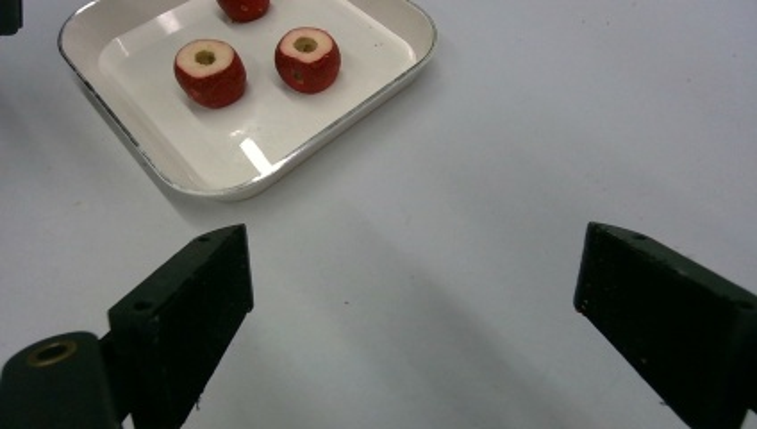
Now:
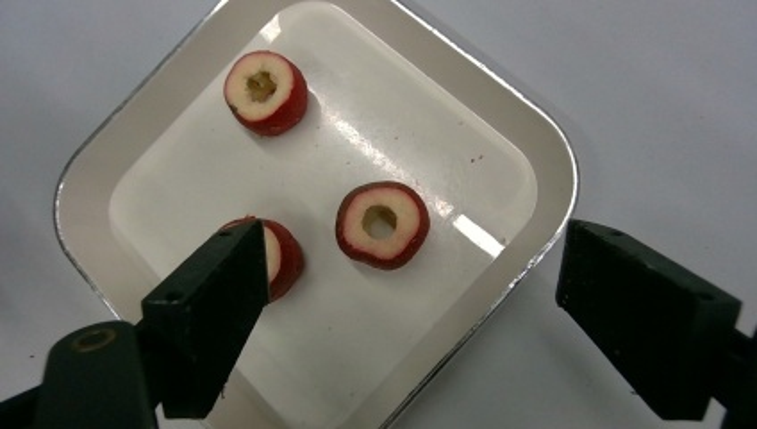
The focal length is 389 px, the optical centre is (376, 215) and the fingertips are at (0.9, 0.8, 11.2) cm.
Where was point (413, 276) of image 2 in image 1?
[325, 101]
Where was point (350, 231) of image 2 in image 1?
[285, 46]
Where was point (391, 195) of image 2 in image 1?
[315, 33]
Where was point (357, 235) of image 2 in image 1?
[289, 48]
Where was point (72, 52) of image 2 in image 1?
out of view
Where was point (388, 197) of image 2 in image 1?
[313, 33]
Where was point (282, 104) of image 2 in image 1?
out of view
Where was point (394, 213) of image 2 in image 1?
[316, 41]
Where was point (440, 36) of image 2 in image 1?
out of view
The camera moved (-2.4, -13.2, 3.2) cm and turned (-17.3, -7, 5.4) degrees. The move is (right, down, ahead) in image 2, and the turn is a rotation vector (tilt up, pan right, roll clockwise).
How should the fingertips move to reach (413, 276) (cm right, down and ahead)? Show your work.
In image 1: (325, 101)
Lens distortion: small
With the camera's turn undone = (325, 101) rotated by (17.3, 7, -5.4) degrees = (351, -37)
Parallax in y = -37 − 276 = -313 px
Pixels from centre = -37 − 215 = -252 px
Depth = (focal length × move down − pixels from centre × move ahead) ÷ parallax = (389 × (-13.2) − (-252) × 3.2) ÷ (-313) = (-5134.8 − (-806.4)) ÷ (-313) = -4328.4 ÷ (-313) = 13.8 cm
Right of the camera = (x − centre x) × depth ÷ focal length = (413 − 376) × 13.8 ÷ 389 = 1.3 cm
Down from the camera = (y − centre y) × depth ÷ focal length = (276 − 215) × 13.8 ÷ 389 = 2.2 cm
From the fingertips = (right, down, depth) − fingertips = (1.3, 2.2, 13.8) − (0.9, 0.8, 11.2) = (0.4, 1.4, 2.6) cm
Would closing now pinch that exact spot? no
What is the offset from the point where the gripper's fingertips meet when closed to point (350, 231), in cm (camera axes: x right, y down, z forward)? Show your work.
In image 1: (285, 46)
Lens distortion: small
With the camera's turn undone = (285, 46) rotated by (17.3, 7, -5.4) degrees = (297, -103)
Parallax in y = -103 − 231 = -334 px
Pixels from centre = -103 − 215 = -318 px
Depth = (focal length × move down − pixels from centre × move ahead) ÷ parallax = (389 × (-13.2) − (-318) × 3.2) ÷ (-334) = (-5134.8 − (-1017.6)) ÷ (-334) = -4117.2 ÷ (-334) = 12.3 cm
Right of the camera = (x − centre x) × depth ÷ focal length = (350 − 376) × 12.3 ÷ 389 = -0.8 cm
Down from the camera = (y − centre y) × depth ÷ focal length = (231 − 215) × 12.3 ÷ 389 = 0.5 cm
From the fingertips = (right, down, depth) − fingertips = (-0.8, 0.5, 12.3) − (0.9, 0.8, 11.2) = (-1.7, -0.3, 1.1) cm
Would closing now pinch that exact spot? maybe
